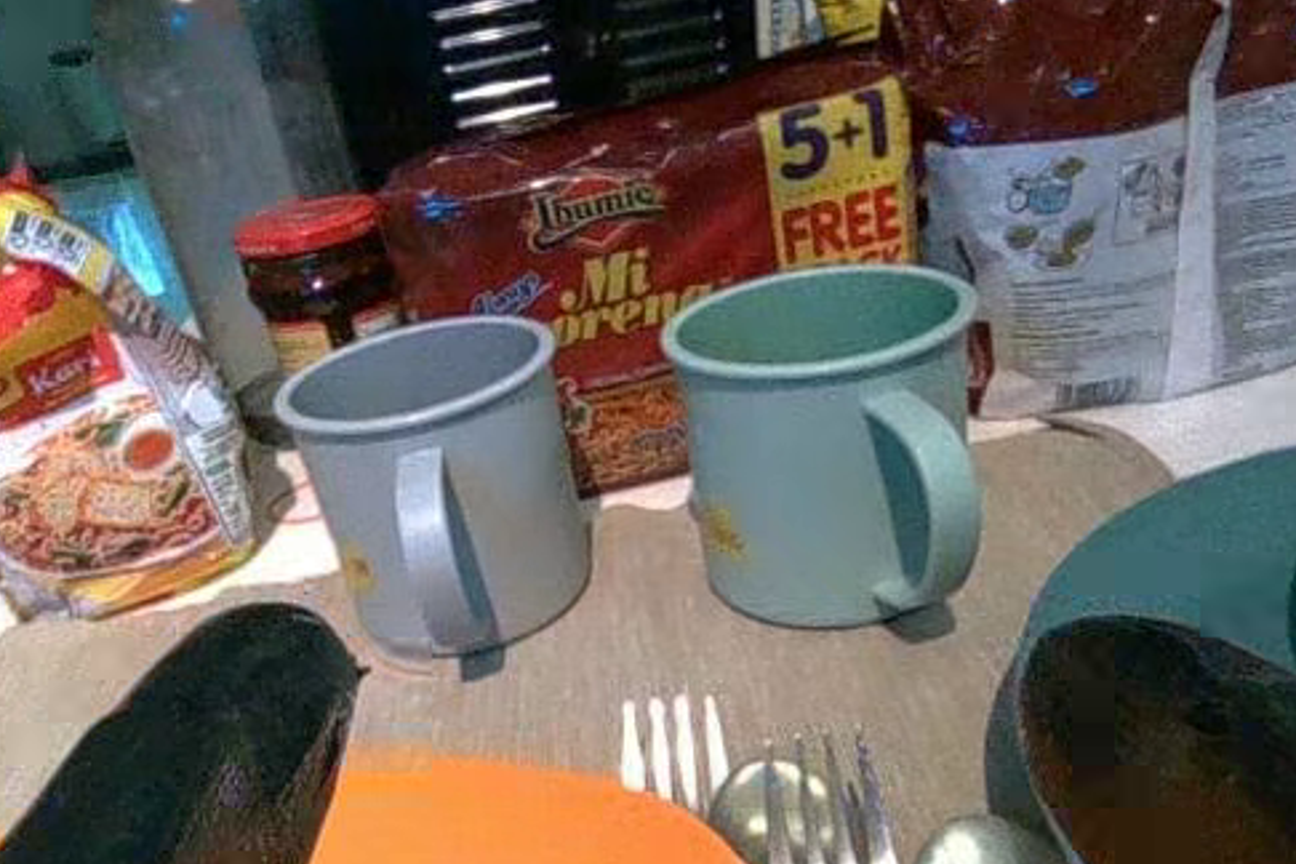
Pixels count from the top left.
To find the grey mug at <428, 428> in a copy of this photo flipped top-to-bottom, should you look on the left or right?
left
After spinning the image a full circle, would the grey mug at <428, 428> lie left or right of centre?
left
